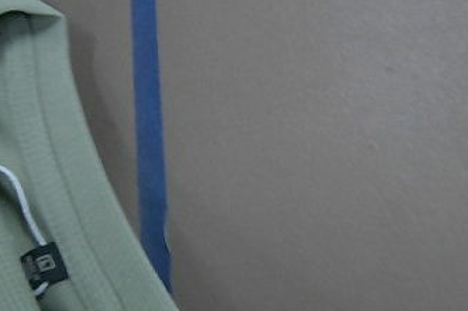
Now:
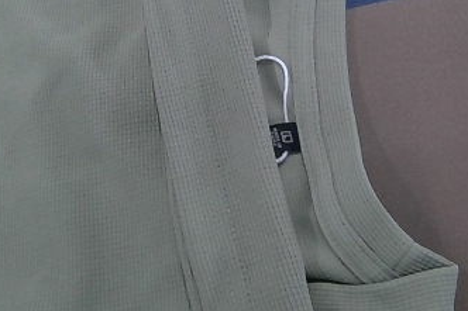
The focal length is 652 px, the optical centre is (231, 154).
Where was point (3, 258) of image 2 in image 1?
out of view
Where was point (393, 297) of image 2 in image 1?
out of view
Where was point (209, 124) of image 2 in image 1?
out of view
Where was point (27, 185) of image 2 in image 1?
out of view
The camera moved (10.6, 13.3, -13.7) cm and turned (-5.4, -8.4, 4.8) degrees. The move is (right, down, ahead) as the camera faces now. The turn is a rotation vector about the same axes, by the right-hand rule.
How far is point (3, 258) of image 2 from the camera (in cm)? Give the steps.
Match in image 1: out of view, so can't triangulate
Depth by eye ≈ 30.8 cm
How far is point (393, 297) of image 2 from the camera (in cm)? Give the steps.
Match in image 1: out of view, so can't triangulate
Depth by eye ≈ 26.1 cm
